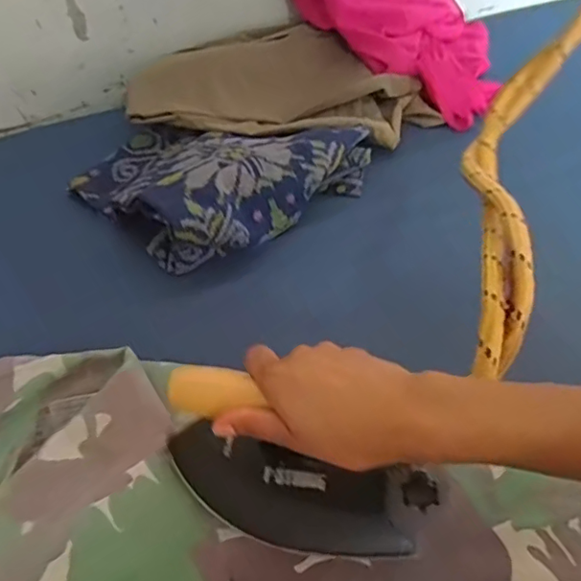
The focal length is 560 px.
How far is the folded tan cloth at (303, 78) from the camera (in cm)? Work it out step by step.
Edge pixels: (128, 85), (441, 116)
Physical span ≈ 40.2 cm
Span in pixels = √((441 - 128)² + (116 - 85)²) = 315 px
Distance from the camera = focal length · physical span / span in pixels = 560 · 40.2 / 315 = 71.5 cm
